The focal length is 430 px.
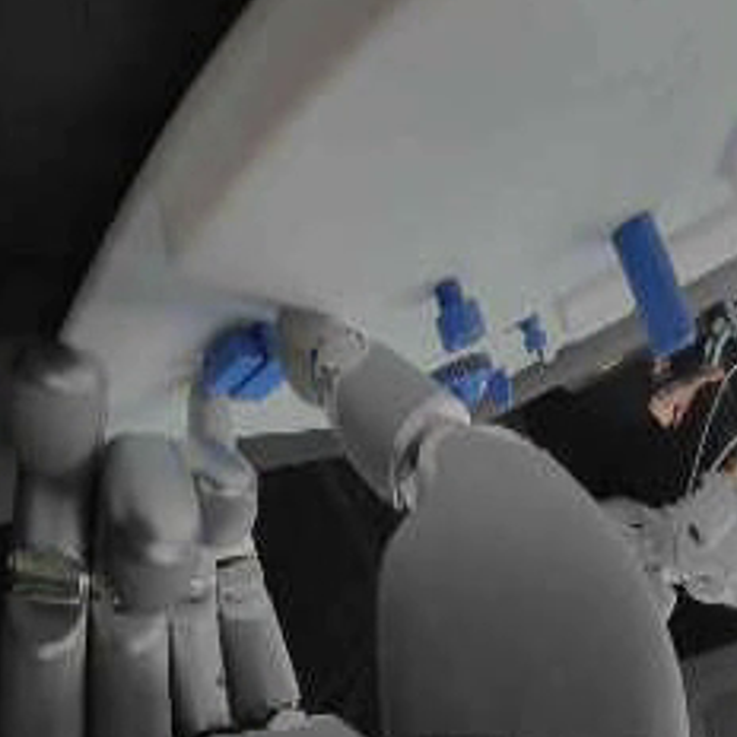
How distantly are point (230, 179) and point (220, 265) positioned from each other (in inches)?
0.67

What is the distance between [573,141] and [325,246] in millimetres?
52

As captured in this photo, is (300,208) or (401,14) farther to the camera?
(300,208)

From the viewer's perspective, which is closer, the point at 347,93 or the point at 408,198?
the point at 347,93

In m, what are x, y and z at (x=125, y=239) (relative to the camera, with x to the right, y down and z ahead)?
(-0.044, -0.021, 0.071)

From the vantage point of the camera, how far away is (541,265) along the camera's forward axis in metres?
0.144

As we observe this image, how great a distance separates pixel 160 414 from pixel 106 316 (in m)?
0.073

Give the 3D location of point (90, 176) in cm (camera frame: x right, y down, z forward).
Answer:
(-4.9, -3.1, 6.6)

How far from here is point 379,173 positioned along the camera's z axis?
6.9cm

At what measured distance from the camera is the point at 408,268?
0.106 meters

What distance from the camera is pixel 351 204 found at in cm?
7.4

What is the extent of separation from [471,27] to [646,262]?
11.0cm

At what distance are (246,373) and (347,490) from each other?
35.79 inches

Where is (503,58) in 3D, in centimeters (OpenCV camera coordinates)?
(1.9, -3.5, 5.5)

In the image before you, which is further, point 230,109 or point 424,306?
point 424,306

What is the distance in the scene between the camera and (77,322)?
0.274 ft

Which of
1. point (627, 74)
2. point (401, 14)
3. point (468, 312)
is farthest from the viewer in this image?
point (468, 312)

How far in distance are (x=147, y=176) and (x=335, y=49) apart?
38 mm

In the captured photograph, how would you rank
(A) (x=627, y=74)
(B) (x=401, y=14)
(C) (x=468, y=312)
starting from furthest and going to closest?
(C) (x=468, y=312) > (A) (x=627, y=74) > (B) (x=401, y=14)

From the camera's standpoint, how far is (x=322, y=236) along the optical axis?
79mm

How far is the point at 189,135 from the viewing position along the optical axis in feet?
0.199

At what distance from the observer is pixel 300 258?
0.083 meters

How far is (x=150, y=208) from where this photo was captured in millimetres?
69
